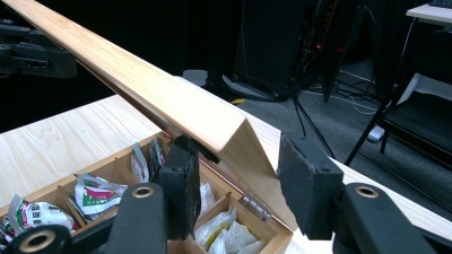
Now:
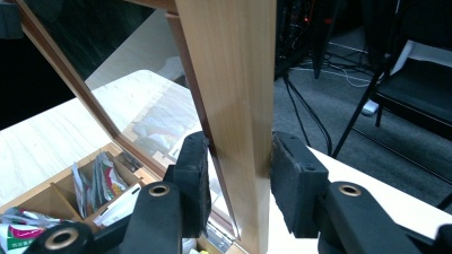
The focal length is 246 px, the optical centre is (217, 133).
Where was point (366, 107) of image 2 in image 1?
[372, 134]
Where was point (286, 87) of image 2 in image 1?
[295, 108]
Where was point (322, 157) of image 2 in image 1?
[338, 164]
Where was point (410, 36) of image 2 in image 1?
[418, 69]
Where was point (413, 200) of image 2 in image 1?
[418, 207]
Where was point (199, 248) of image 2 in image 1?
[239, 222]
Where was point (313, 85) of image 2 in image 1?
[321, 108]
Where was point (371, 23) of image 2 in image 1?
[380, 55]
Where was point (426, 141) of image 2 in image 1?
[429, 171]
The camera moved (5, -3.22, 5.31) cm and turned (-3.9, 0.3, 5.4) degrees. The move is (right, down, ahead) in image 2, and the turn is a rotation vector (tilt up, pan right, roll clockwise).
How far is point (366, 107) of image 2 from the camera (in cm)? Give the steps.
In image 1: (372, 134)
Lens distortion: small
Corrected for the turn = (372, 134) rotated by (3.9, -0.3, -5.4) degrees = (369, 103)
Shift in y = 103 - 107 = -4 px, too small to triangulate
Depth by eye ≈ 147.2 cm
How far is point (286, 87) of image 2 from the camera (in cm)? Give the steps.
In image 1: (295, 108)
Lens distortion: small
Corrected for the turn = (295, 108) rotated by (3.9, -0.3, -5.4) degrees = (291, 84)
Shift in x = 291 - 286 = 5 px, too small to triangulate
Depth by eye ≈ 171.6 cm
